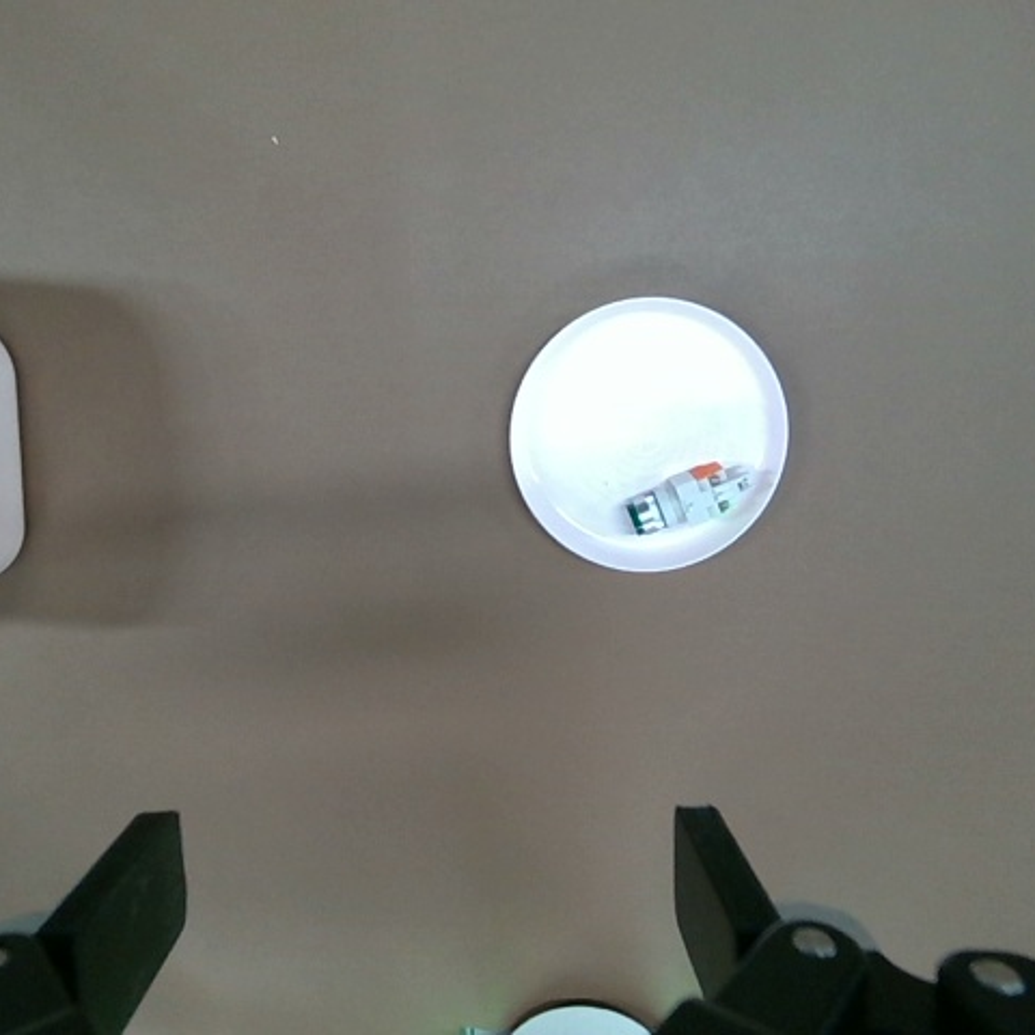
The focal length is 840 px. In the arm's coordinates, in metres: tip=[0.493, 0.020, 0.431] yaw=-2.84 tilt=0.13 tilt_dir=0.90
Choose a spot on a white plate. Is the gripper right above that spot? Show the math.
White plate: at (647, 389)
Where the gripper would land: (530, 491)
Offset right in the picture ≈ 0.080 m
Offset up in the picture ≈ 0.068 m
Picture right, in the arm's axes = (cos(yaw), sin(yaw)) = (cos(-2.84), sin(-2.84)) = (-0.955, -0.297)
Picture up, in the arm's axes = (-sin(yaw), cos(yaw)) = (0.297, -0.955)
Move = offset right * picture right + offset up * picture up = 0.080 * (-0.955, -0.297) + 0.068 * (0.297, -0.955) = (-0.056, -0.089) m
Goal = tip + move = (0.493, 0.020) + (-0.056, -0.089) = (0.437, -0.069) m
Length of the move = sqrt((-0.056)^2 + (-0.089)^2) = 0.105 m
Lined up (within 0.02 m)? 0.105 >= 0.02, so no
